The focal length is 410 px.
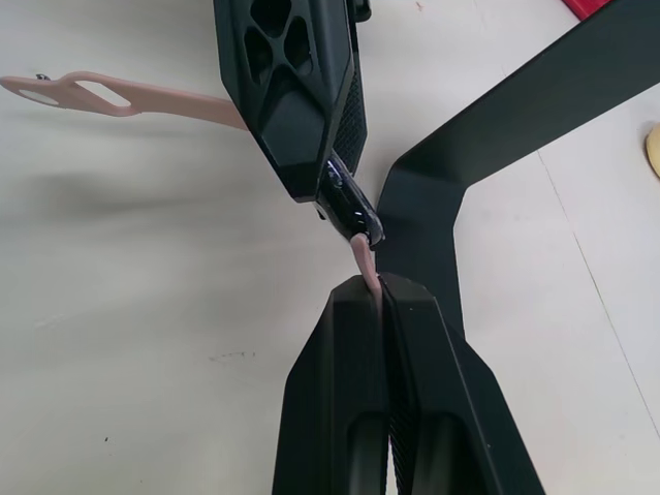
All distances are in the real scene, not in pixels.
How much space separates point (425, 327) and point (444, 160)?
0.17 metres

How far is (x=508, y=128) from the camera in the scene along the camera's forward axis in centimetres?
19.2

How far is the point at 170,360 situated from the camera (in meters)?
0.15

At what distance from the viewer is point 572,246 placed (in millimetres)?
301

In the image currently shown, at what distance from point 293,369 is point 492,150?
0.18 metres

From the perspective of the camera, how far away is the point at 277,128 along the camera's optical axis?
0.291 ft

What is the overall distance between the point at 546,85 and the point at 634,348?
9.38 inches

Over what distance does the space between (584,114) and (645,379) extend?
0.739ft

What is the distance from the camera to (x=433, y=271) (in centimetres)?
22.1

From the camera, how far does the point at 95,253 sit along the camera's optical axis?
152 millimetres

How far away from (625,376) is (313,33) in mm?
320

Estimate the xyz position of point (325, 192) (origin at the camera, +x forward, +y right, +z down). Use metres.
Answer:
(0.095, -0.001, -0.013)

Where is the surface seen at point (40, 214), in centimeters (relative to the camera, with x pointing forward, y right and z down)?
(14.8, -10.6, -1.2)

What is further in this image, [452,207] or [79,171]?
[452,207]

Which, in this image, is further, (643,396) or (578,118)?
(643,396)

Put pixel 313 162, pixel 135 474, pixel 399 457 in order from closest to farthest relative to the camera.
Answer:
pixel 399 457, pixel 313 162, pixel 135 474

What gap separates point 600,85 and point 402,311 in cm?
14.7

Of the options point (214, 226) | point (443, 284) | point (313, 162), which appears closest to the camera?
point (313, 162)

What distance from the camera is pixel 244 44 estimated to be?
8.1 centimetres

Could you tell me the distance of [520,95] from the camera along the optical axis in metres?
0.17

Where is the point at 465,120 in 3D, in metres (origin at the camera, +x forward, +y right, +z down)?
(0.189, 0.063, -0.059)

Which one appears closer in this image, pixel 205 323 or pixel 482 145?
pixel 205 323

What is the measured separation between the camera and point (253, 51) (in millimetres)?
83
